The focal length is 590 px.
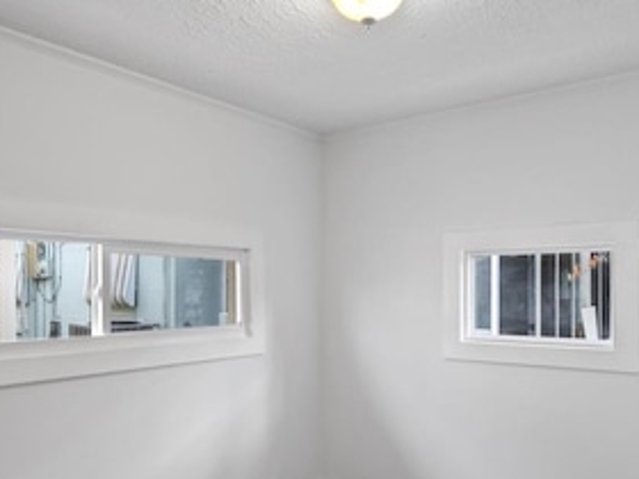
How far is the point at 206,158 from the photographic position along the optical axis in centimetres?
334

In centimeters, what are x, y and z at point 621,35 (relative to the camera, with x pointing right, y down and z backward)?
(127, -85, -263)

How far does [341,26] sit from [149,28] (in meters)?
0.79

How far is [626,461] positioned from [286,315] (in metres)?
2.06

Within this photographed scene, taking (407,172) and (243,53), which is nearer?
(243,53)

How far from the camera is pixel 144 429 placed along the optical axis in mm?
2858

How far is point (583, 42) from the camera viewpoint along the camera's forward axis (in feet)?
8.84

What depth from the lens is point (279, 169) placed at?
3844 mm

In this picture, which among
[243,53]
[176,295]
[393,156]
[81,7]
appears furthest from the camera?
[393,156]

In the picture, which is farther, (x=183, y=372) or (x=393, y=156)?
(x=393, y=156)

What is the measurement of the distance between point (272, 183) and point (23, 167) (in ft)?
5.27

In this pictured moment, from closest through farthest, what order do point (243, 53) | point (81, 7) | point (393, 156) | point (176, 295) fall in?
1. point (81, 7)
2. point (243, 53)
3. point (176, 295)
4. point (393, 156)

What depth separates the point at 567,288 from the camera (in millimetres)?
3263

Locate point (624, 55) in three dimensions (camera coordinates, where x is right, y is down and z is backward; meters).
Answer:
(1.39, -0.83, -2.85)

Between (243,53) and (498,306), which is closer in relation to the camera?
(243,53)

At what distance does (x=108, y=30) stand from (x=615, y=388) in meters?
2.89

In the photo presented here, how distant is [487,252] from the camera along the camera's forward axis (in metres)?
3.43

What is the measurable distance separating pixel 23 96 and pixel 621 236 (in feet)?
9.36

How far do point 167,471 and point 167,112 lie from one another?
1.87m

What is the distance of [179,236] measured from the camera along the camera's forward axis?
3115mm

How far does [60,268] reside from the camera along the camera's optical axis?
9.24 ft

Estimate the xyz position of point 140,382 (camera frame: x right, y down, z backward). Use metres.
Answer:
(-0.90, 0.72, -2.87)

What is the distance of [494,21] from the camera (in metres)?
2.47
